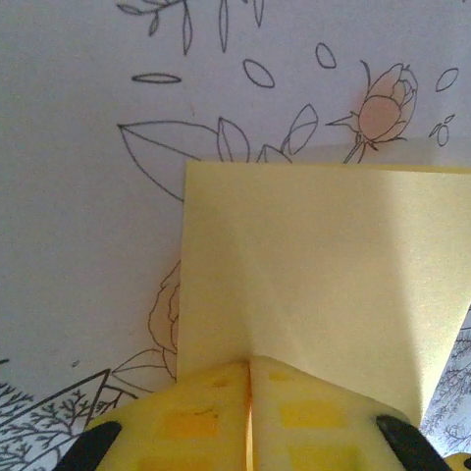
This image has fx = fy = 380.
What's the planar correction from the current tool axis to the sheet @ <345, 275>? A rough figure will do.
Approximately 1 inch right and 1 inch up.
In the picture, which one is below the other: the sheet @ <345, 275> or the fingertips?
In the picture, the fingertips are below the sheet @ <345, 275>.
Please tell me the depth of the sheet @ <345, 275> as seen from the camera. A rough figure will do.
I'd estimate 4 inches.
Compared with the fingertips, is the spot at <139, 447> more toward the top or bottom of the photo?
The spot at <139, 447> is closer to the bottom edge than the fingertips.
